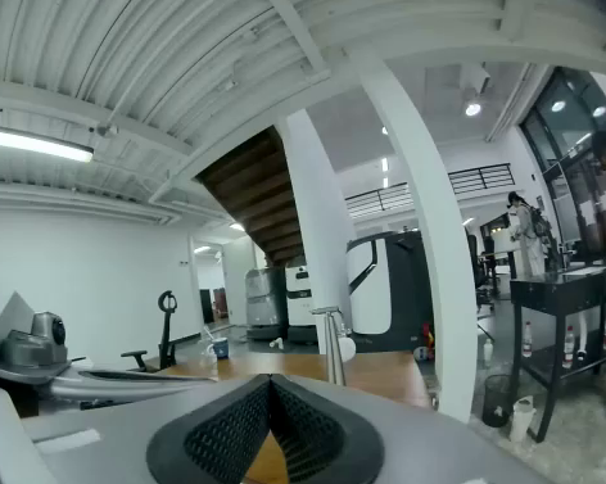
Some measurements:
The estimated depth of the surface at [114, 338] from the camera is 5.4 ft.
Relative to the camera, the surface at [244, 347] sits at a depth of 7.1 ft.
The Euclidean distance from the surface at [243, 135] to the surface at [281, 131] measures 1.3 ft.
